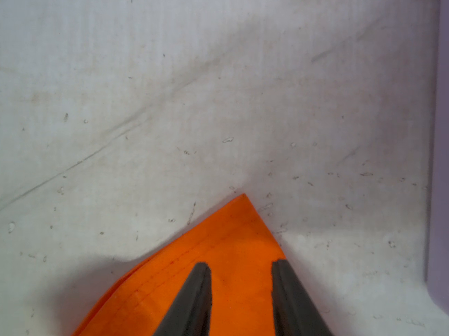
From the look of it, the orange cloth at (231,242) is 5 inches from the camera.
